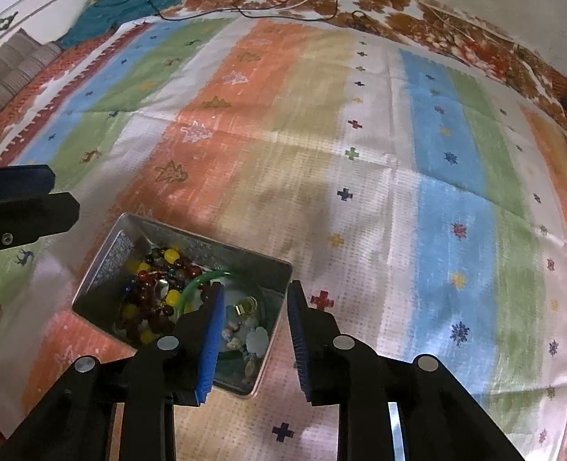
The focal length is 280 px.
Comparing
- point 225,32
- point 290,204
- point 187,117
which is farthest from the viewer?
point 225,32

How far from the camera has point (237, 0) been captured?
0.58 metres

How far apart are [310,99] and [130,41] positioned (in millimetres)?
500

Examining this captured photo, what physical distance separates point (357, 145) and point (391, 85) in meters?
0.18

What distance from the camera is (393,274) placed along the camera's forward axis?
244 mm

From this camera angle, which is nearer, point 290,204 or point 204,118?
point 290,204

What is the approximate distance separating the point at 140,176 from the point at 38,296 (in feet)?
0.60

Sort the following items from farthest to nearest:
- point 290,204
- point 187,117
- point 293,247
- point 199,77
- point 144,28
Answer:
1. point 144,28
2. point 199,77
3. point 187,117
4. point 290,204
5. point 293,247

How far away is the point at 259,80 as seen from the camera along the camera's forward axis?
38.2cm

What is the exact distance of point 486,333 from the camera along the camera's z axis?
0.710 ft

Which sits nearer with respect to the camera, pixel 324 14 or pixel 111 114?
pixel 111 114

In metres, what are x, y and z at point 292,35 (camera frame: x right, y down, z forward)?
(0.027, -0.396, 0.467)

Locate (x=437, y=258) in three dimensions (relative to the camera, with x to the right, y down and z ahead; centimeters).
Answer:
(16.0, 2.9, 25.6)

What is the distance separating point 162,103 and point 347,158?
0.27 m

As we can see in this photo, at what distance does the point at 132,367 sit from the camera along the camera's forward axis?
63 millimetres

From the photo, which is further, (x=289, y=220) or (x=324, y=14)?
(x=324, y=14)

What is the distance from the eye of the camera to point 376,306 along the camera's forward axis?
0.748 ft

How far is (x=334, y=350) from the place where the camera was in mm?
77

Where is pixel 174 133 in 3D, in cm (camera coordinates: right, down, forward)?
(-13.7, -12.3, 32.1)

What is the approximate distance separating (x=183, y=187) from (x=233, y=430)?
0.24 m

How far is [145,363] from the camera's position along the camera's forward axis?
6.5 cm

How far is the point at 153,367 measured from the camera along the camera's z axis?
0.06 m

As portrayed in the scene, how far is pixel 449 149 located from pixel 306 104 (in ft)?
0.70
